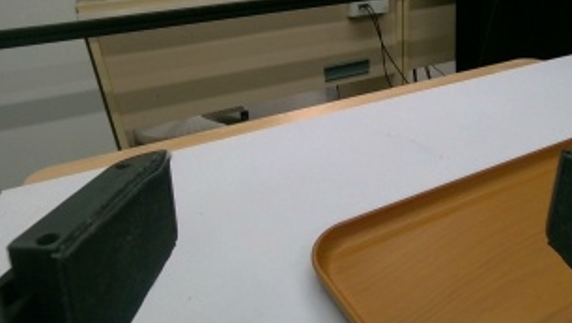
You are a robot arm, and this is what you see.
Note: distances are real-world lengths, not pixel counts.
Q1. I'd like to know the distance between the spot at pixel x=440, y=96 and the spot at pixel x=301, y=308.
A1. 0.380 meters

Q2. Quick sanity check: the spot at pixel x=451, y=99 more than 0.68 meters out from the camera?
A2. no

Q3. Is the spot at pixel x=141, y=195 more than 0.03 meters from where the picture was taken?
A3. yes

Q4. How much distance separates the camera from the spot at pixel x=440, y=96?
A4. 0.505 meters

